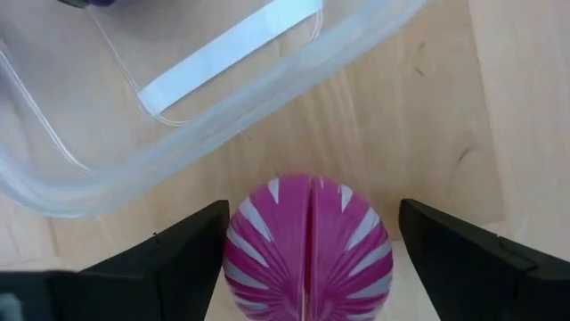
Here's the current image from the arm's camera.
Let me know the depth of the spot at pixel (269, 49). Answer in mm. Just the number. 112
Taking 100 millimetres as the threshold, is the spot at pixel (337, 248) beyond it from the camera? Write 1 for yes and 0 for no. 0
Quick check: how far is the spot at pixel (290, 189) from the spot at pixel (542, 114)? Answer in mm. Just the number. 98
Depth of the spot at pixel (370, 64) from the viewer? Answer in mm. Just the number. 109
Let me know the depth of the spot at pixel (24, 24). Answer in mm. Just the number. 122
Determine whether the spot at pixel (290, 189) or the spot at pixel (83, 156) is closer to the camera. spot at pixel (290, 189)
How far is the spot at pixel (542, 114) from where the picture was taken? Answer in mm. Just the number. 105
